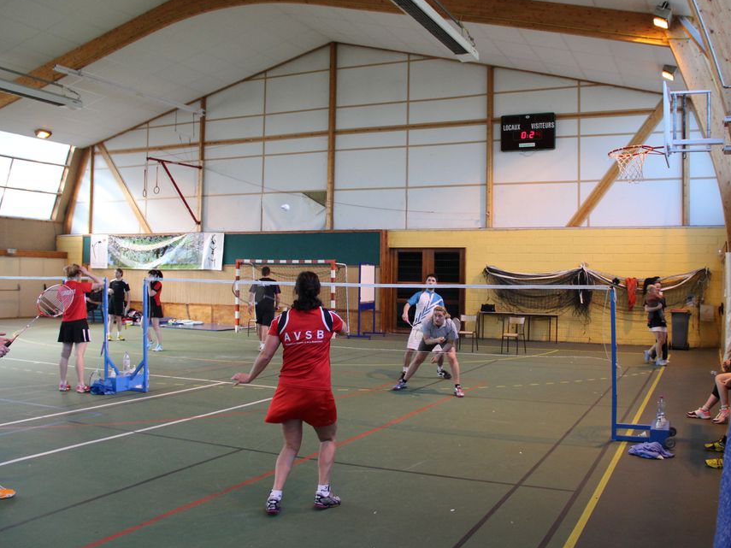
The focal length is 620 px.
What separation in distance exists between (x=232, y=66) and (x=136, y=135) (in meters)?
6.06

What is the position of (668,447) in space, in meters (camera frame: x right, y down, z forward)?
(3.34, 1.92, 6.71)

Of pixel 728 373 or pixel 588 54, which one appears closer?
pixel 728 373

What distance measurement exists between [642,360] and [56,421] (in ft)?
41.1

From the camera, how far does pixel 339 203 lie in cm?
2170

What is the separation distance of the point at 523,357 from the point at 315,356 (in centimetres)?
1090

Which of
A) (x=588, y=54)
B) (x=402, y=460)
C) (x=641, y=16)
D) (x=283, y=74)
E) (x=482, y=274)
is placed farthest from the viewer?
(x=283, y=74)

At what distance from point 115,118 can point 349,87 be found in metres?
9.72

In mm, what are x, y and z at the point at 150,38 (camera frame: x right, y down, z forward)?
(-6711, -7358, 19509)

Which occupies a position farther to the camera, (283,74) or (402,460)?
(283,74)

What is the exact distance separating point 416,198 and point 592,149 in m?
5.70

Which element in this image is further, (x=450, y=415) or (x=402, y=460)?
(x=450, y=415)

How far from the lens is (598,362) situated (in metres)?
14.1

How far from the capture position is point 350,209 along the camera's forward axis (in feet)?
70.5

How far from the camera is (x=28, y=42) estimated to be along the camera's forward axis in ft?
60.6

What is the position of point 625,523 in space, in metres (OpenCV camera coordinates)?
(2.00, 1.92, 4.67)

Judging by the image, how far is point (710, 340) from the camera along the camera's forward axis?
1688 cm

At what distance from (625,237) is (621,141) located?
111 inches

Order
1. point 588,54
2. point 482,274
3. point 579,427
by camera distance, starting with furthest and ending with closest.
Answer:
point 482,274
point 588,54
point 579,427

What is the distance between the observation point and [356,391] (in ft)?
33.6

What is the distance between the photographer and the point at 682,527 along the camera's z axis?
180 inches

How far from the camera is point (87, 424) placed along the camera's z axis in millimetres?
7867

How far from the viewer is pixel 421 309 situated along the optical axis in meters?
10.4
